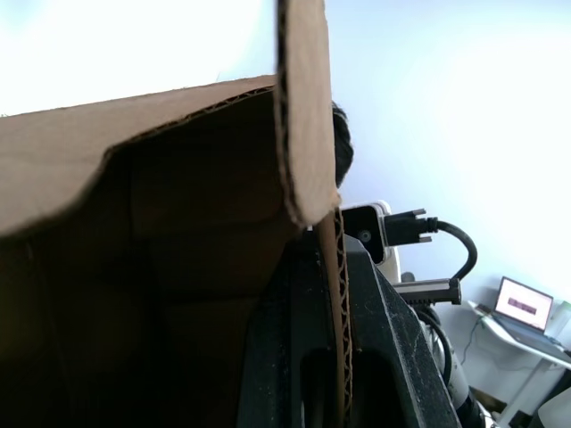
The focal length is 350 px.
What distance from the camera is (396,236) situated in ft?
0.752

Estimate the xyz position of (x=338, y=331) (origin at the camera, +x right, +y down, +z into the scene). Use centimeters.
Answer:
(0.9, 2.1, 6.1)

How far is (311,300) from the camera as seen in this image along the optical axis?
6.6 cm

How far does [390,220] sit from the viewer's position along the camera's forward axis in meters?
0.231

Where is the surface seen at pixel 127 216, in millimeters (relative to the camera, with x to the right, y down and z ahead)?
(-63, 1, 139)

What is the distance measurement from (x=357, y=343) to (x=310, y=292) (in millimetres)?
13

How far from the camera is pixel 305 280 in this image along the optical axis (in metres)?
0.070

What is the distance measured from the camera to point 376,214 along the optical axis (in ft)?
0.753

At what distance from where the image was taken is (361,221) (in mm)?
232

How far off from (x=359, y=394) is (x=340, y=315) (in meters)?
0.014

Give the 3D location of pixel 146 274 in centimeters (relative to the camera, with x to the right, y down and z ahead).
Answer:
(-5.9, 2.6, 14.9)

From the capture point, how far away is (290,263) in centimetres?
7.5

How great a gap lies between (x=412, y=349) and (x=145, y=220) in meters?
0.110

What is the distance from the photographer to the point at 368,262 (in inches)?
2.90

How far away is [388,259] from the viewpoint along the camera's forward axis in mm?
231

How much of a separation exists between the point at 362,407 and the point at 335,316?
0.056 feet
